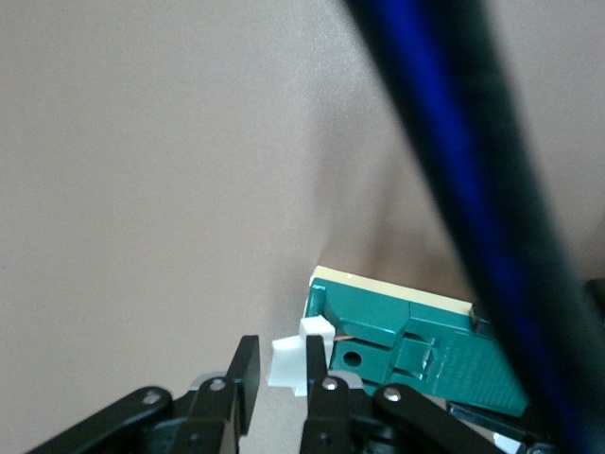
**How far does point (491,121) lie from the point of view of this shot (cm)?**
about 17.2 cm

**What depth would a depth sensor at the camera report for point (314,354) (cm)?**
about 14.3 cm

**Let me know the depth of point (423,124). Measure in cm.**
about 17.8 cm

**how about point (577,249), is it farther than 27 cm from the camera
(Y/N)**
N

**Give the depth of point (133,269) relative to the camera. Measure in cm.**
about 23.9 cm

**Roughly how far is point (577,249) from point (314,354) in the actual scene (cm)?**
about 14.2 cm

